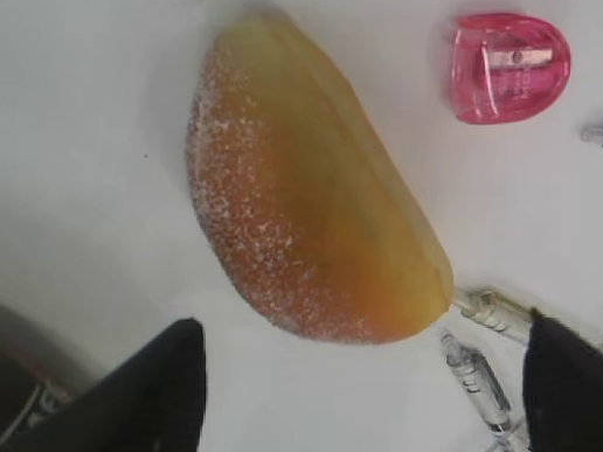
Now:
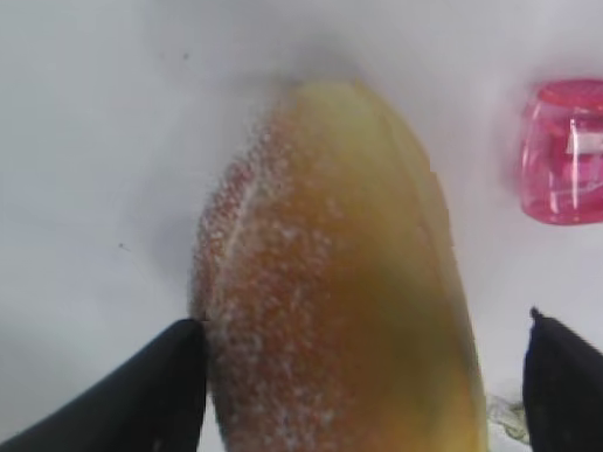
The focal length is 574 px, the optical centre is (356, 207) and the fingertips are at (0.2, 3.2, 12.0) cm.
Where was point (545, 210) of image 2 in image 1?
[472, 116]
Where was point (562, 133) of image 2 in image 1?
[478, 54]
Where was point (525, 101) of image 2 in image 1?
[451, 31]
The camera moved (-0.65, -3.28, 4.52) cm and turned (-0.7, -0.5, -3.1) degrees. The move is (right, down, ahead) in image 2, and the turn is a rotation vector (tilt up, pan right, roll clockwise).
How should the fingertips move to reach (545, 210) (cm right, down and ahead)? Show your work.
Match in image 1: (472, 116)
Lens distortion: small
With the camera's turn undone = (472, 116) rotated by (0.7, 0.5, 3.1) degrees = (482, 115)
Disparity in y = 115 - 210 = -95 px
Pixels from centre = 115 - 207 = -92 px
Depth = (focal length × move down - pixels from centre × move ahead) / disparity = (574 × (-3.28) - (-92) × 4.52) / (-95) = (-1882.72 - (-415.84)) / (-95) = -1466.88 / (-95) = 15.4 cm
Right of the camera = (x - centre x) × depth / focal length = (545 - 356) × 15.4 / 574 = 5.1 cm
Down from the camera = (y - centre y) × depth / focal length = (210 - 207) × 15.4 / 574 = 0.1 cm
From the fingertips = (right, down, depth) - fingertips = (5.1, 0.1, 15.4) - (0.2, 3.2, 12.0) = (4.9, -3.1, 3.4) cm
Between the fingers? no
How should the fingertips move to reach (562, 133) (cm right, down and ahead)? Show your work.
Match in image 1: (478, 54)
Lens distortion: small
With the camera's turn undone = (478, 54) rotated by (0.7, 0.5, 3.1) degrees = (492, 53)
Disparity in y = 53 - 133 = -80 px
Pixels from centre = 53 - 207 = -154 px
Depth = (focal length × move down - pixels from centre × move ahead) / disparity = (574 × (-3.28) - (-154) × 4.52) / (-80) = (-1882.72 - (-696.08)) / (-80) = -1186.64 / (-80) = 14.8 cm
Right of the camera = (x - centre x) × depth / focal length = (562 - 356) × 14.8 / 574 = 5.3 cm
Down from the camera = (y - centre y) × depth / focal length = (133 - 207) × 14.8 / 574 = -1.9 cm
From the fingertips = (right, down, depth) - fingertips = (5.3, -1.9, 14.8) - (0.2, 3.2, 12.0) = (5.1, -5.1, 2.8) cm
Between the fingers? no
